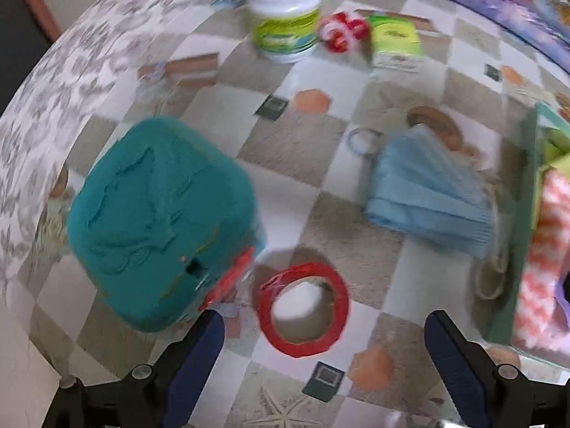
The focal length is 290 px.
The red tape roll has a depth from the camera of 6.4 in.
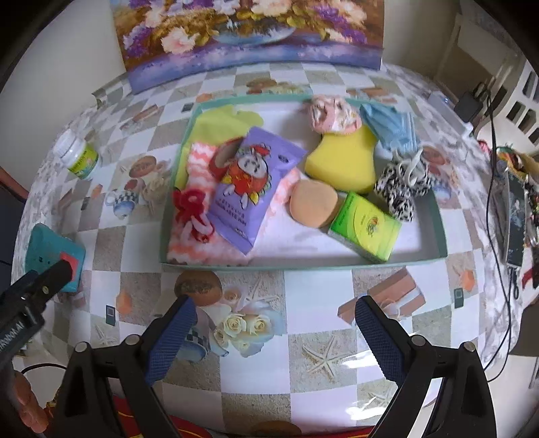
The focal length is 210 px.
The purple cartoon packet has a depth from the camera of 6.2 in.
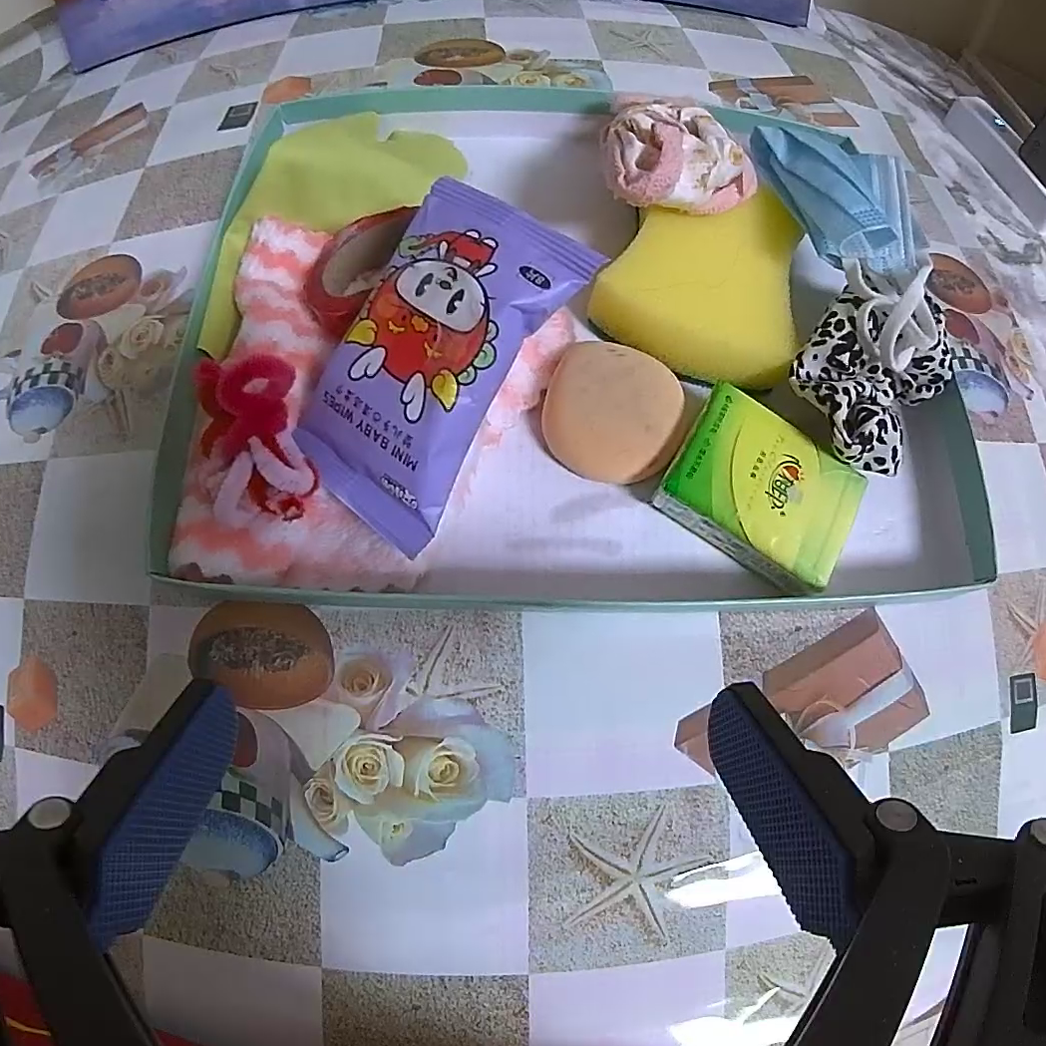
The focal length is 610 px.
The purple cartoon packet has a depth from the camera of 6.1 in.
